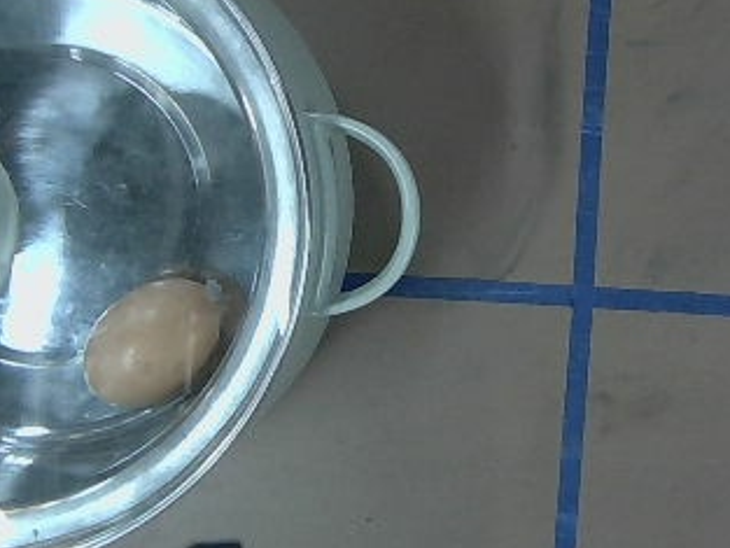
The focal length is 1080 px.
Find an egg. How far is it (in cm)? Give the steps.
Pixel: (150, 348)
Edges: (120, 404), (191, 281)
Span in the image = √((191 − 120)² + (404 − 281)²) = 142 px
Physical span ≈ 5.3 cm
Distance from the camera = focal length × physical span ÷ span in the image = 1080 × 5.3 ÷ 142 = 40.3 cm
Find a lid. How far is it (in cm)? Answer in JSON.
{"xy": [17, 143], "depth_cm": 43.1}
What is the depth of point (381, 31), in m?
0.497
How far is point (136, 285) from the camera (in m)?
0.428
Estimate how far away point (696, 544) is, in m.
0.501
